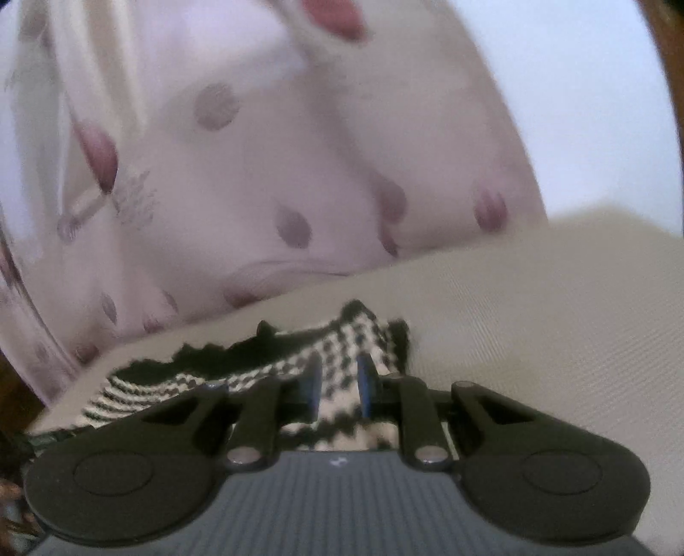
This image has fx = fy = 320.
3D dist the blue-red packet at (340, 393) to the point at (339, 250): Blue-red packet not found
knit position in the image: (342, 342)
